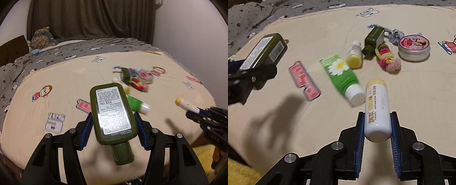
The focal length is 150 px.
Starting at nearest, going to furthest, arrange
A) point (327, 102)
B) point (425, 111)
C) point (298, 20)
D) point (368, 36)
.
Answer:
point (425, 111) → point (327, 102) → point (368, 36) → point (298, 20)

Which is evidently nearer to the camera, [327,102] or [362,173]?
[362,173]

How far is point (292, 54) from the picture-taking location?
416mm

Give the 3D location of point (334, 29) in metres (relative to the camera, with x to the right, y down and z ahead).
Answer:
(-0.029, -0.199, 0.463)

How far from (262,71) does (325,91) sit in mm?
134

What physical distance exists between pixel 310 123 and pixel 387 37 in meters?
0.274

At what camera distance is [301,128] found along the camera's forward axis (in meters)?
0.236

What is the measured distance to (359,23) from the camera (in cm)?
45.3

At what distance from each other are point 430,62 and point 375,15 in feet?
0.993

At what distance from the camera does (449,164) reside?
0.056 metres

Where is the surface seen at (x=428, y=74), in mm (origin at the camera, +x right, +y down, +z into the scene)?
(153, -32, 243)

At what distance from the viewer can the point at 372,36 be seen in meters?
0.303

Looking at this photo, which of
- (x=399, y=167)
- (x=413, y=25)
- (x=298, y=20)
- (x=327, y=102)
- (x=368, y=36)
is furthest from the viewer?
(x=298, y=20)

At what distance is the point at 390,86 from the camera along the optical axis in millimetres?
248

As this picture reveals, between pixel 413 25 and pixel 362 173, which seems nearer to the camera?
pixel 362 173

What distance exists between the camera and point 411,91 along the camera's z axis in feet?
0.747

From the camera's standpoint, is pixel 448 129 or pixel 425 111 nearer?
pixel 448 129

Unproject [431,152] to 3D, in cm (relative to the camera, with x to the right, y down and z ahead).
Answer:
(4.2, 3.1, 6.2)

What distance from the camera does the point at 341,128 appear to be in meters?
0.218

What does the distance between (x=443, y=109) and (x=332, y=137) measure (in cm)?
16.5

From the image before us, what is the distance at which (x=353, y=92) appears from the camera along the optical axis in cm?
23.3

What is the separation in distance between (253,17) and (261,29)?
0.782 ft

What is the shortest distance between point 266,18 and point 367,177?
1114mm
